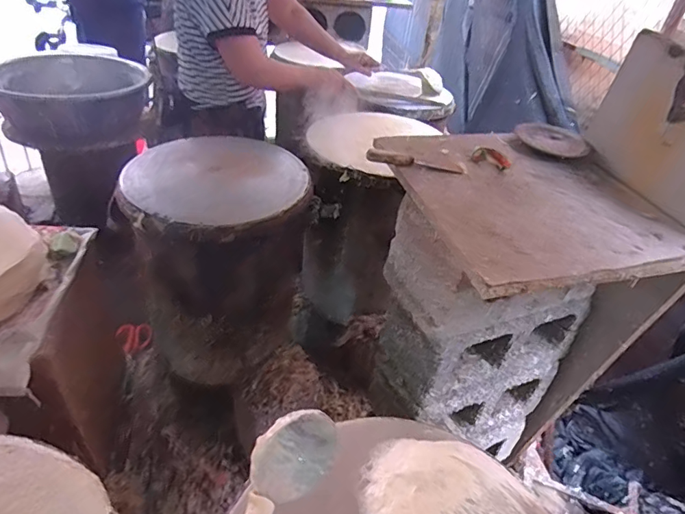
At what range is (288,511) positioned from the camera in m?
0.495

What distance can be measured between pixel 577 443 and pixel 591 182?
1.071 metres

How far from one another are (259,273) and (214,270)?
10.5cm

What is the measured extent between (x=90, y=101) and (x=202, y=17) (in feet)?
2.526

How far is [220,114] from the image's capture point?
1.336 m

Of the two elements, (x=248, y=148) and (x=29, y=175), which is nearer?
(x=248, y=148)

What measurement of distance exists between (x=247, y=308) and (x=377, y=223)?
0.397 m

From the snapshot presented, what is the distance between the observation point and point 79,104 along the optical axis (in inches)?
65.39

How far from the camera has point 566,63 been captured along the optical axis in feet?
6.453

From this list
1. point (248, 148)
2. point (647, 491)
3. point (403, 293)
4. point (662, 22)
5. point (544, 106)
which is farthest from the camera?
point (544, 106)

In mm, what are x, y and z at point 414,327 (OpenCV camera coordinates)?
(139, 135, 901)

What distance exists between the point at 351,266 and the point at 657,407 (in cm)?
108.1

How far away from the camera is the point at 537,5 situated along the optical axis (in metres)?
1.961

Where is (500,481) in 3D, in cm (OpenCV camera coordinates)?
(18.7, 26.6, 55.6)

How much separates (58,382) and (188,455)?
526mm

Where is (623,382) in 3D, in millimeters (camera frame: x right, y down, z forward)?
(862, 384, 1439)

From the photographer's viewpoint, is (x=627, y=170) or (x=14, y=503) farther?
(x=627, y=170)

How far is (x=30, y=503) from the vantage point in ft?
1.552

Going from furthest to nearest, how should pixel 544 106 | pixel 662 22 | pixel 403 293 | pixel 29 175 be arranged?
pixel 29 175, pixel 544 106, pixel 662 22, pixel 403 293

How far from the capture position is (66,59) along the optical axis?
75.91 inches

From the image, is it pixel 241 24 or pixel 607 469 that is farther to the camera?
pixel 607 469

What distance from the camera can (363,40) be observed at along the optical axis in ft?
6.817

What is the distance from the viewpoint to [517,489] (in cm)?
55.3
